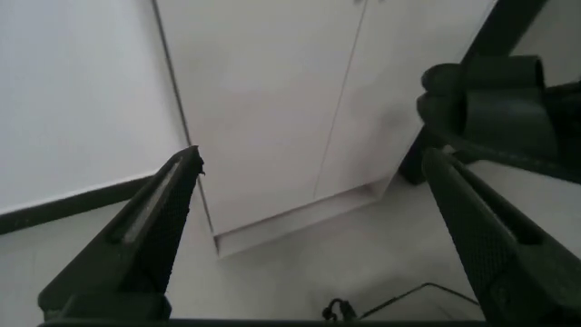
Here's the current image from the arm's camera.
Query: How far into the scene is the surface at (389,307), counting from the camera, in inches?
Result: 31.3 in
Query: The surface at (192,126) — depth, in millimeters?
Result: 434 mm
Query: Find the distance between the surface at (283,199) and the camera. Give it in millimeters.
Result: 736 mm
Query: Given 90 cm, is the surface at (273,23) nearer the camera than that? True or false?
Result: true
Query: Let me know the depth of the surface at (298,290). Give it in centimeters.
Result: 79.6 cm
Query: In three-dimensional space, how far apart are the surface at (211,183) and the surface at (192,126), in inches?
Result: 5.8 in
